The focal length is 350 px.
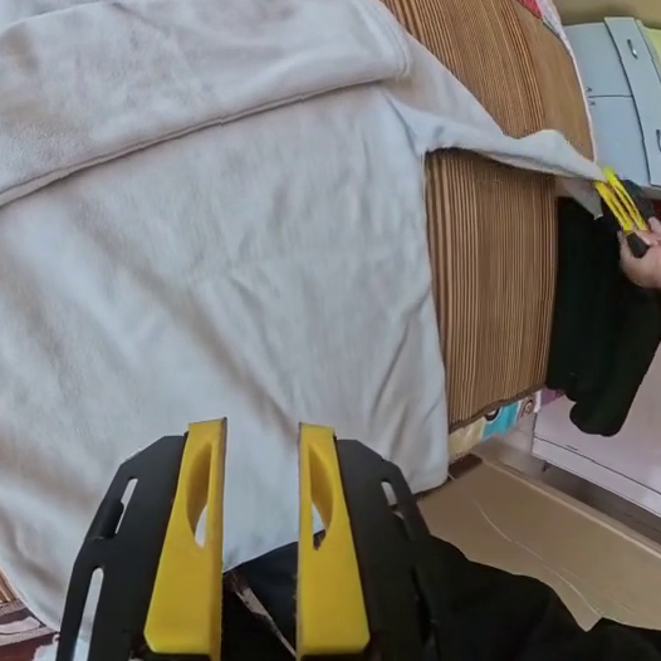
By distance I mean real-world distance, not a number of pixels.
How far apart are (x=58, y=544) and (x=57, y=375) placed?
13.3cm

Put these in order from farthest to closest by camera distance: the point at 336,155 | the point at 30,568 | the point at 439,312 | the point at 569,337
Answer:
1. the point at 569,337
2. the point at 439,312
3. the point at 336,155
4. the point at 30,568

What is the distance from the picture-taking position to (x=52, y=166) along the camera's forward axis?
16.7 centimetres

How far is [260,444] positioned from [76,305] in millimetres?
178

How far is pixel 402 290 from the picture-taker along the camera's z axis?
0.359 m

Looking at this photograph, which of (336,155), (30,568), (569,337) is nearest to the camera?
(30,568)

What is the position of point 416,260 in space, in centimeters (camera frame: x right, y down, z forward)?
(8.7, -7.2, 36.3)

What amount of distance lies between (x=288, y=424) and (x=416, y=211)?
9.53 inches

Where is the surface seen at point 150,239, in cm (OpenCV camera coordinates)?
(-11.8, -6.8, 22.2)

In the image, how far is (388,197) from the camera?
338 mm

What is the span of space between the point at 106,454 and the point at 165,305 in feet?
0.378

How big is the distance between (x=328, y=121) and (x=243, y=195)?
11.1 centimetres

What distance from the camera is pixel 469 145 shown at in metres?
0.385

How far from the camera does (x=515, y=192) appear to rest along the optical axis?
514 mm

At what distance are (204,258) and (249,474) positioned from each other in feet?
0.579

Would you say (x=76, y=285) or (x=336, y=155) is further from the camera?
(x=336, y=155)

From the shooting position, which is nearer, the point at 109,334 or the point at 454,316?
the point at 109,334

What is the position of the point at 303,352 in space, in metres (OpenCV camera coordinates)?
(-0.022, 0.018, 0.298)

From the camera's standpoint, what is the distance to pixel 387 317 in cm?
35.1

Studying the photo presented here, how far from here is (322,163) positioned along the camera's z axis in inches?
11.65

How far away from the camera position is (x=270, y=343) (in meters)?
0.280

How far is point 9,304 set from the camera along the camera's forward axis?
167mm

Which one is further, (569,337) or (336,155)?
(569,337)
